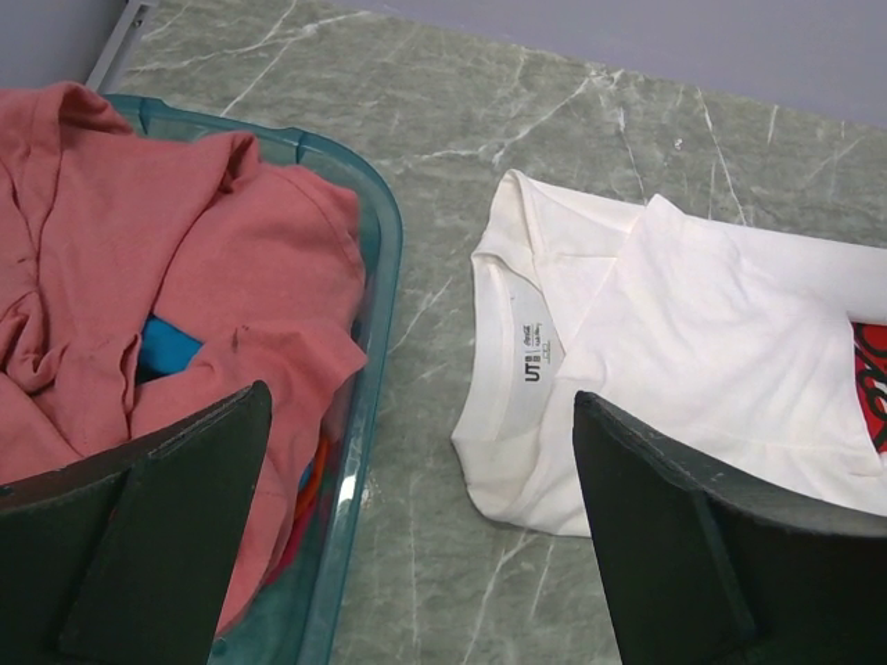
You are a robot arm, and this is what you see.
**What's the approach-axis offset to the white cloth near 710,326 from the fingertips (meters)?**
Approximately 0.206 m

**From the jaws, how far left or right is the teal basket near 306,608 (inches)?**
Left: 2.2 in

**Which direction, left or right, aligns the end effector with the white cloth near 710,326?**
Right

